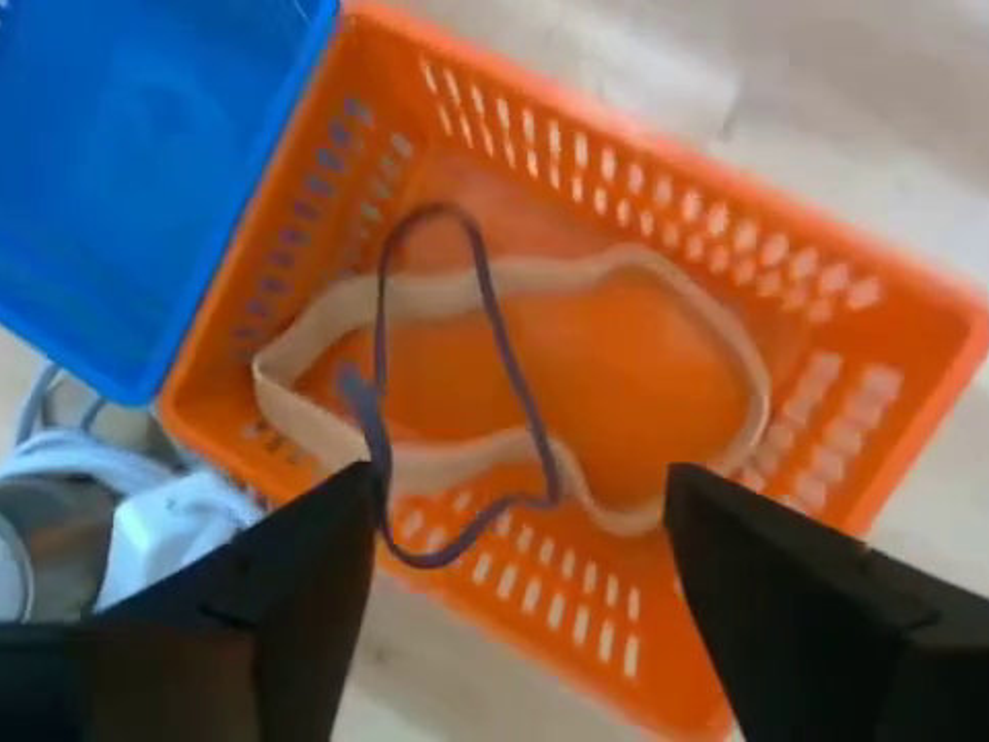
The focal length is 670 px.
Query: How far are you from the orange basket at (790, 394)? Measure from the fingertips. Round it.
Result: Around 11 cm
